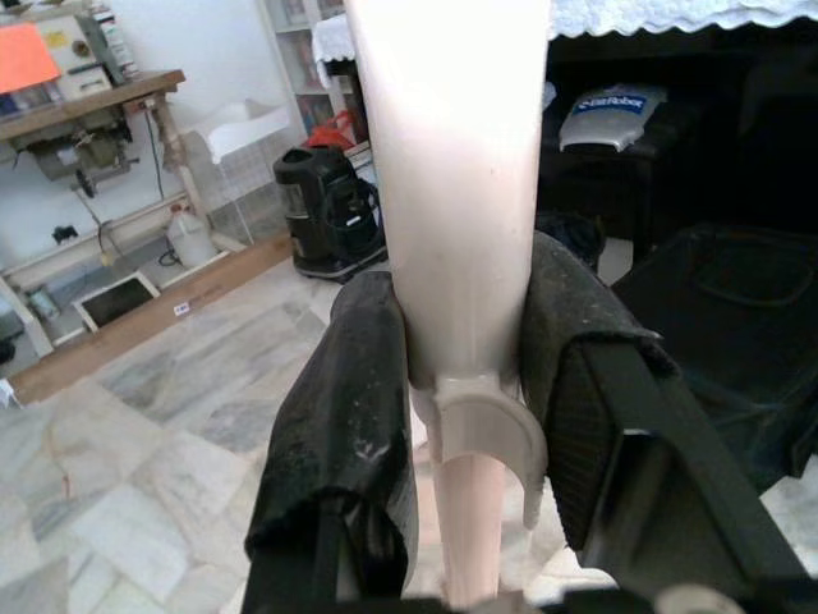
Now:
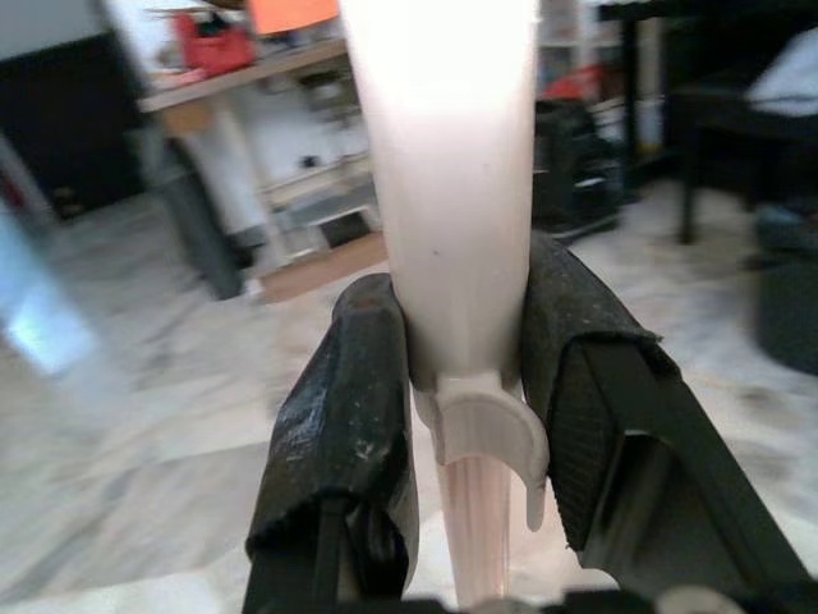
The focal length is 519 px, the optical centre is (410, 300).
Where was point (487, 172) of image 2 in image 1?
moved
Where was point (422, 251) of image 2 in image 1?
moved
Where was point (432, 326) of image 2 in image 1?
moved
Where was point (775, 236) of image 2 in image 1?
hidden
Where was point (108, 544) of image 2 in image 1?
out of view
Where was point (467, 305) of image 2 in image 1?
moved
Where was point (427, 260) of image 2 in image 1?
moved
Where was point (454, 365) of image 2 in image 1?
moved
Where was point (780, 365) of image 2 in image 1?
hidden
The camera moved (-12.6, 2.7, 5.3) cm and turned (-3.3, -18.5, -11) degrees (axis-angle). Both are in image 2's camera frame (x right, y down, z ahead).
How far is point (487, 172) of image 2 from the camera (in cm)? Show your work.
Same point in image 1: it moved, so can't triangulate
Depth by eye ~ 6.7 cm
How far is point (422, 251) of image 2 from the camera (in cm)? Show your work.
Same point in image 1: it moved, so can't triangulate
Depth by eye ~ 7.3 cm
